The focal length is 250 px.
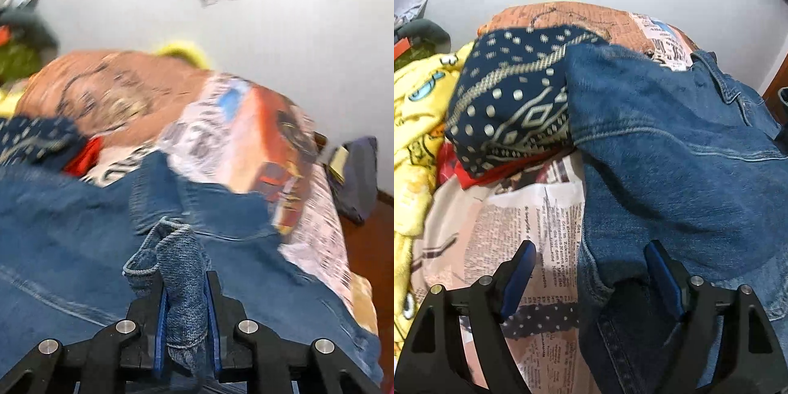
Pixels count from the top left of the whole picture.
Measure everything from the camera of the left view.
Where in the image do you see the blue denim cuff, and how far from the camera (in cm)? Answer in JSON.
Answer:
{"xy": [186, 290], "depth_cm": 9.4}

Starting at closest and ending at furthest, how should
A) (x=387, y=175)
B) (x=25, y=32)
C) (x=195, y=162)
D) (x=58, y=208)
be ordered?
(x=58, y=208), (x=195, y=162), (x=25, y=32), (x=387, y=175)

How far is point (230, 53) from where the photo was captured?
46.28 inches

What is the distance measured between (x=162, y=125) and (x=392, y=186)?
1725mm

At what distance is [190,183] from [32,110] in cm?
43.8

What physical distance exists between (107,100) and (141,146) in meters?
0.201

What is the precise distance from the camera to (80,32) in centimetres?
119.4

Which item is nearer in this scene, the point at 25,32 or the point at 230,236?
the point at 230,236

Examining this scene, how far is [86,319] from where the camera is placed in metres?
0.183

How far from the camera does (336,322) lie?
231mm

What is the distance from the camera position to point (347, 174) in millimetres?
1207

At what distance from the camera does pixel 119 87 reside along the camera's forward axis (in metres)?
0.547

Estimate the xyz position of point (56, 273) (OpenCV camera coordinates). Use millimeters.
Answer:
(-140, 74, 213)

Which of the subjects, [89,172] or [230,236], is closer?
[230,236]

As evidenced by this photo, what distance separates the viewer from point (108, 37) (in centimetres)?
120.7

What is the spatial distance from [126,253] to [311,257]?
257 millimetres

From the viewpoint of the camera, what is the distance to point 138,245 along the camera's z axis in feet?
0.858

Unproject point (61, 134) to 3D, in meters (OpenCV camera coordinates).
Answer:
(-0.211, -0.103, 0.346)
